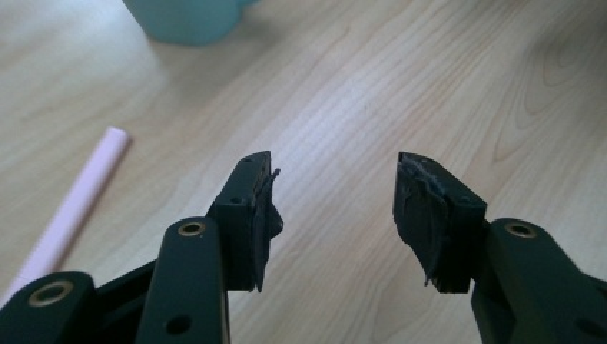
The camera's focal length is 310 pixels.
- farther one between the pale pink straw at pixel (72, 208) and the spot at (231, 70): The spot at (231, 70).
- nearer item, the spot at (85, 33) vs the spot at (337, 307): The spot at (337, 307).
- distance camera to the spot at (83, 161): 0.166 m.
- the spot at (590, 205) z distance from camera: 0.187 m.
